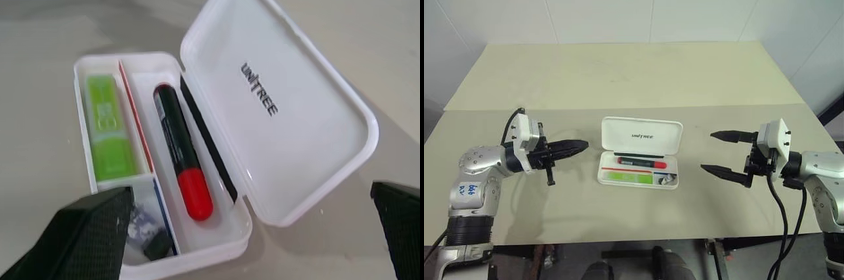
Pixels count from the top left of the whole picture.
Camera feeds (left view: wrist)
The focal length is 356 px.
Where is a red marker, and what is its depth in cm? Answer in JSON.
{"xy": [183, 158], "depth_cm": 24.9}
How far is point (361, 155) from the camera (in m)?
0.167
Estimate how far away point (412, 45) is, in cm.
46.8
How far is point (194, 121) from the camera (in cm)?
29.0
